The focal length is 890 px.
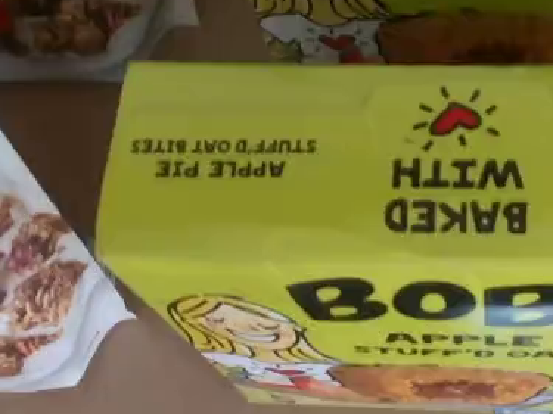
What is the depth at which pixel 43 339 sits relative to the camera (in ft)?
1.03

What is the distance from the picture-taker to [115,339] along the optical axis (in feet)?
1.15

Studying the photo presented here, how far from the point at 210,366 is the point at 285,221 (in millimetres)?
166

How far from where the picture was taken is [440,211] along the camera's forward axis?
17.9 centimetres

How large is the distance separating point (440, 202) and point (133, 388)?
0.20 metres

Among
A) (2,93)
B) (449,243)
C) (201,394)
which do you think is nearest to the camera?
(449,243)

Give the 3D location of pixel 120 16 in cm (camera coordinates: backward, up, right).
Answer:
(-35.4, 7.2, -5.9)

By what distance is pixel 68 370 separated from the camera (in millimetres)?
334

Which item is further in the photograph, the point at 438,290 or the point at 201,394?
the point at 201,394

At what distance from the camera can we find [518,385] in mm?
255

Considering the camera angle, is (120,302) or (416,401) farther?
(120,302)

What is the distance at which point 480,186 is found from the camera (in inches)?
7.05

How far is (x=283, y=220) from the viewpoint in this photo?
0.19 metres

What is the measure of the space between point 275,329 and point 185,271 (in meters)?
0.04

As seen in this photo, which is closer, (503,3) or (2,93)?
(503,3)

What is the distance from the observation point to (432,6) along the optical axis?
27.7 cm

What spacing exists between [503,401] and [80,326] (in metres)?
0.15

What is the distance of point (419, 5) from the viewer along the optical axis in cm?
27.8

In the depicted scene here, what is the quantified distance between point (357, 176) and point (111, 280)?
191 millimetres

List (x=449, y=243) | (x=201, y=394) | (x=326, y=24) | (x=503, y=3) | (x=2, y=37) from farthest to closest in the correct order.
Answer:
(x=2, y=37), (x=201, y=394), (x=326, y=24), (x=503, y=3), (x=449, y=243)

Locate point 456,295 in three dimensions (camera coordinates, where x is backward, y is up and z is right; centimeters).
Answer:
(-18.8, -1.9, 3.9)

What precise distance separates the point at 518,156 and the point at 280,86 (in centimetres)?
5.4

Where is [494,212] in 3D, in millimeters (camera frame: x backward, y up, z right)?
(-177, -1, 44)
